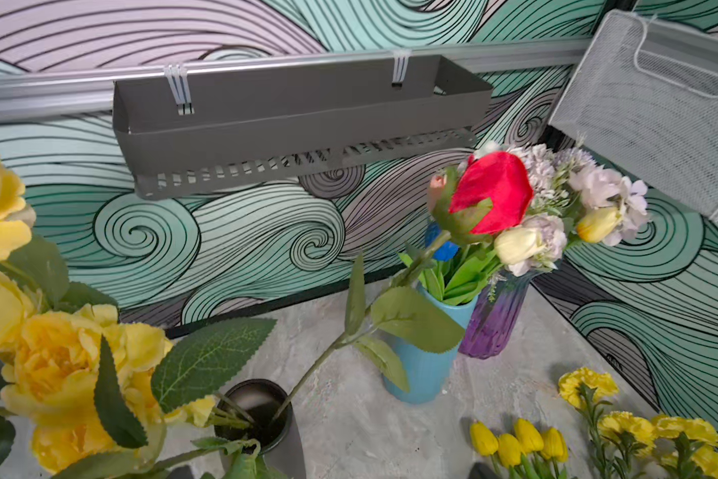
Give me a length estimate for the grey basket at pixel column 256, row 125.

38.2 cm

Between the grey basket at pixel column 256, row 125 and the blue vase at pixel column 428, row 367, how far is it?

36.6 cm

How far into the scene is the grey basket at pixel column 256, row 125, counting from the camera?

30.8 cm

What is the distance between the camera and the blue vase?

48.3 cm

